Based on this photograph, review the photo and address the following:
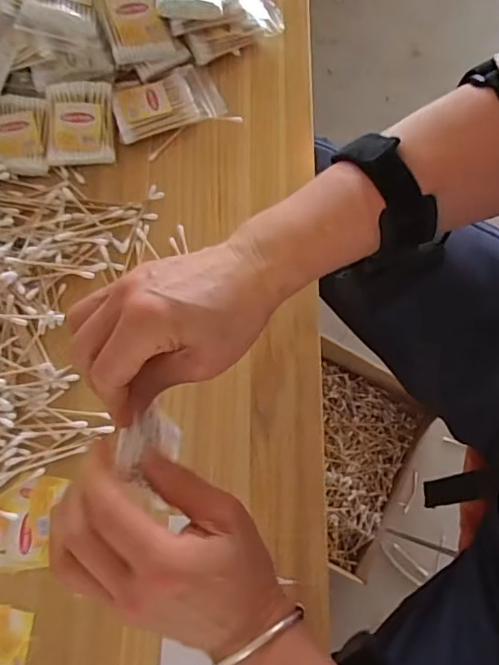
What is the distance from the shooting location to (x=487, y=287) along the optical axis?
1.402 feet

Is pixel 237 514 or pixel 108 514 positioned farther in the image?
pixel 237 514

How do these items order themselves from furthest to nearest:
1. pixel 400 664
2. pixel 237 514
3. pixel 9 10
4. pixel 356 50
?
pixel 356 50
pixel 9 10
pixel 400 664
pixel 237 514

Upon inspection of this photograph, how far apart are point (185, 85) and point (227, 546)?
404mm

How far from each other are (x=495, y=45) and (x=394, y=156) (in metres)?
1.086

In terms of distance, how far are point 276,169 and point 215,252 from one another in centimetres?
24.0

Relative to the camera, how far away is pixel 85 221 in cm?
46.9

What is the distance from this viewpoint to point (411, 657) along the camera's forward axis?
412 mm

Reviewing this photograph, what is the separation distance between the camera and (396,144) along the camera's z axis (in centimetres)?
29.1

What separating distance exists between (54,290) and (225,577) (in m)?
0.291

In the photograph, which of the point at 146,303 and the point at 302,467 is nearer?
the point at 146,303

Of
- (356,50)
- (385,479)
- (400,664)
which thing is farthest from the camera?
(356,50)

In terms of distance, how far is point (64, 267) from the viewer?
17.81 inches

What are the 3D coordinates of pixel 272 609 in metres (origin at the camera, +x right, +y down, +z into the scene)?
(0.012, 0.147, 0.279)

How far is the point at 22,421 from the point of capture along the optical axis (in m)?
0.423

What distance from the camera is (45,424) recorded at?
0.424m

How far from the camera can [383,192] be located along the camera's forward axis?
0.954 feet

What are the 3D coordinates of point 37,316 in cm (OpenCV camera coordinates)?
(-16.8, -1.2, 43.2)

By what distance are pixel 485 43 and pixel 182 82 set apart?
930 millimetres

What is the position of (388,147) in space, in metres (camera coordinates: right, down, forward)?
(0.076, -0.101, 0.291)

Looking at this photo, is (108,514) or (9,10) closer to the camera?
(108,514)

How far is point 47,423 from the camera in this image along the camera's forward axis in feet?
1.400

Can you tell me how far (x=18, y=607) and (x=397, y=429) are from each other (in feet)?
2.166
